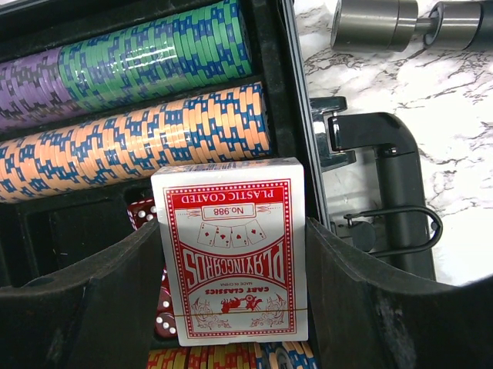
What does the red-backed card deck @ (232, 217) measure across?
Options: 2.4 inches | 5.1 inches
2.4 inches
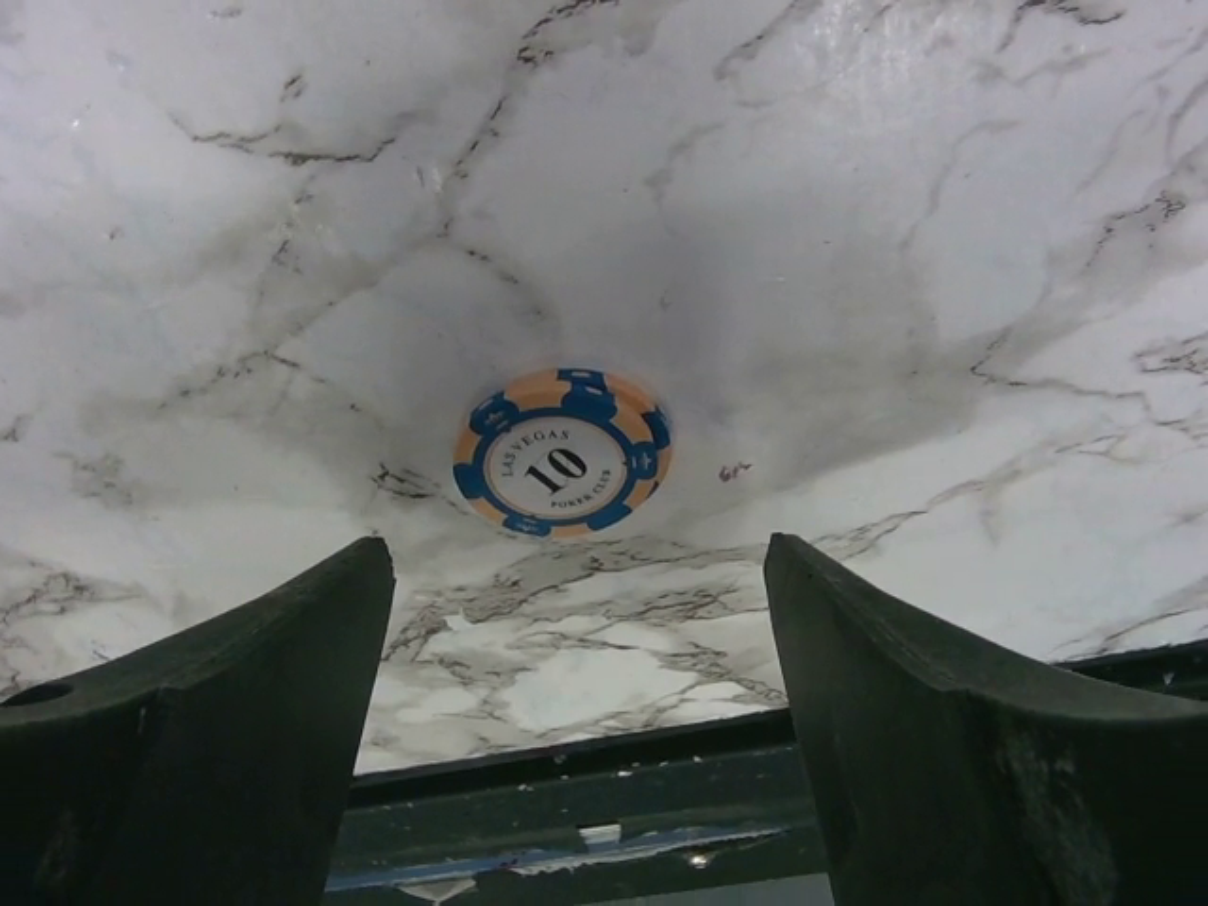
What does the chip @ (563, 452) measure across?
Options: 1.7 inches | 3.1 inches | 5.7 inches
1.7 inches
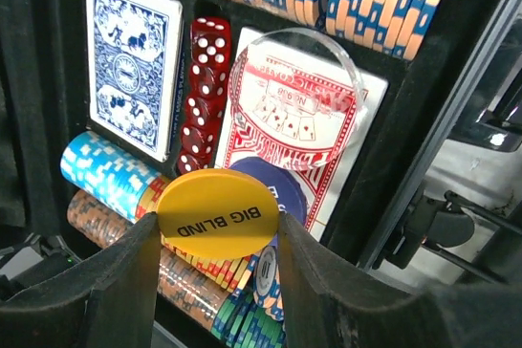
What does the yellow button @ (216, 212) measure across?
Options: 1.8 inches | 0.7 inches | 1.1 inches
1.8 inches
